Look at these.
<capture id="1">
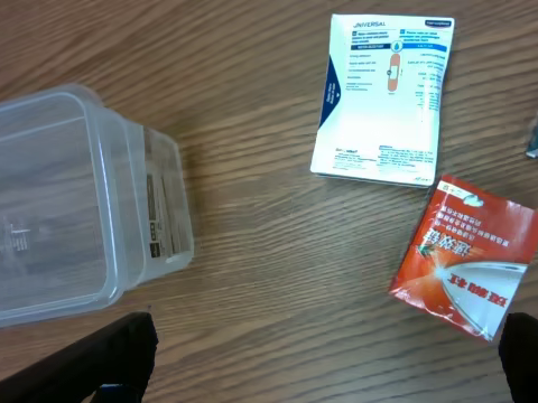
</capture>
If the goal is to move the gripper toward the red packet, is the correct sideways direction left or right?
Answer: Right
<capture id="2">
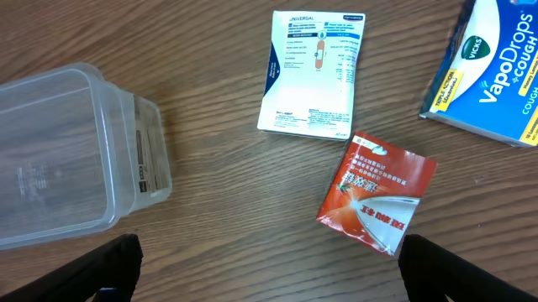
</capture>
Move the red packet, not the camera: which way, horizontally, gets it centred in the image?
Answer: Left
